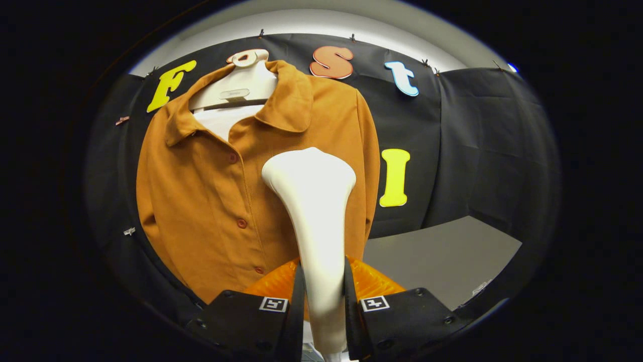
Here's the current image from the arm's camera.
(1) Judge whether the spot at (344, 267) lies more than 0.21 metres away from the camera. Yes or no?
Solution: no
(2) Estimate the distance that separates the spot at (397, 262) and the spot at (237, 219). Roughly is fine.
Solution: roughly 0.31 metres
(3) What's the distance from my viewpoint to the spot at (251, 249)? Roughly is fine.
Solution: roughly 0.21 metres
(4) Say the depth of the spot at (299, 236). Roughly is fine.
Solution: roughly 0.12 metres
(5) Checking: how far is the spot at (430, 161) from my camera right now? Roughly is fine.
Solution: roughly 0.80 metres
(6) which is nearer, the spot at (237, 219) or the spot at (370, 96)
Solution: the spot at (237, 219)
